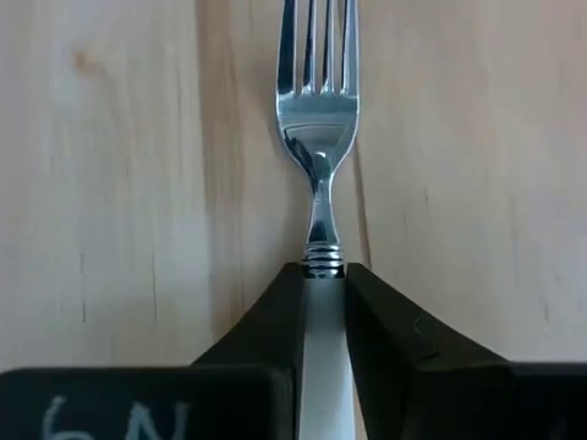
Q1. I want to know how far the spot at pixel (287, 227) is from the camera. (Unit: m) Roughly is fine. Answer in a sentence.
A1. The depth of the spot at pixel (287, 227) is 0.11 m.

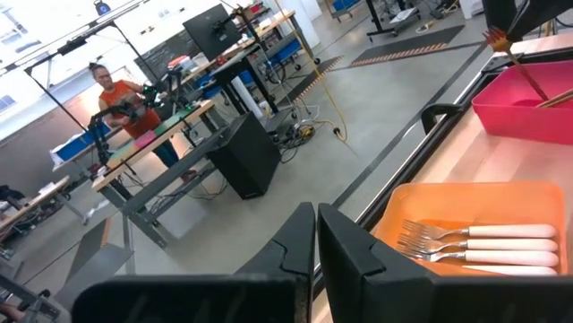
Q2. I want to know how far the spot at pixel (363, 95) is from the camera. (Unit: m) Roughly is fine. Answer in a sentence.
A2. The depth of the spot at pixel (363, 95) is 3.11 m.

